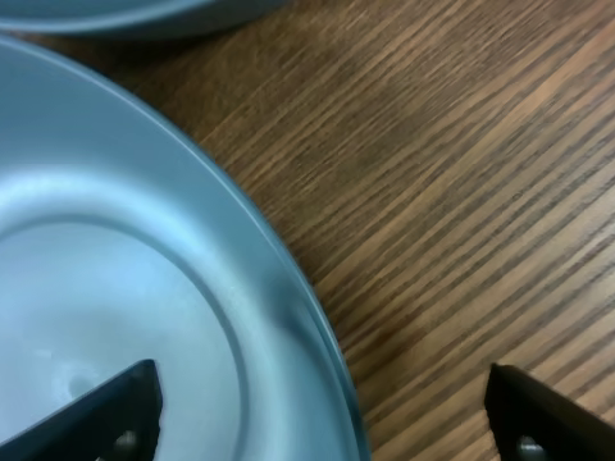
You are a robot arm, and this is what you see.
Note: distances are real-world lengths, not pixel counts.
Kindly provide the distance between the spot at (419,288) and the spot at (468,437).
4.7 cm
Need depth of the spot at (395,194) from the camera.
11.8 cm
What's the camera depth reading for the spot at (419,288)?
11.9 cm
How far away does the spot at (404,23) sit from the point where this was shot?
11.3 cm
How far from the spot at (132,292) is the spot at (404,23)?
11.7 cm
Which one is deeper in the image, the spot at (433,218) or the spot at (132,292)?
The spot at (132,292)
